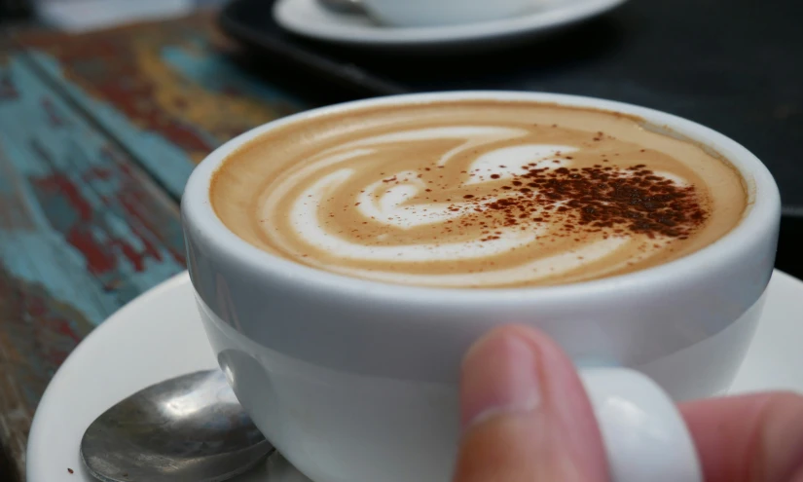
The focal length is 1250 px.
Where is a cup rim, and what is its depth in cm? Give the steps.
Location: (463, 295)
Opposite edges: (186, 222), (780, 207)
Size in the image = √((780 − 186)² + (222 − 207)²) = 594 px
True size ≈ 10.0 cm
Depth = focal length × true size / size in the image = 1250 × 10.0 / 594 = 21.0 cm
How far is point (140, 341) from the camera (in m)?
0.272
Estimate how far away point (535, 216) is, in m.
0.229
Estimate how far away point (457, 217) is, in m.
0.232
